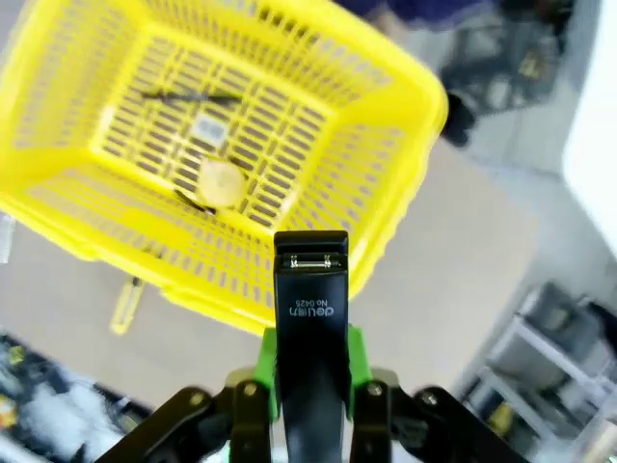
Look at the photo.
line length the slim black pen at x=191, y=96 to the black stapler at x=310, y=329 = 365 mm.
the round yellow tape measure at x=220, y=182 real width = 58 mm.
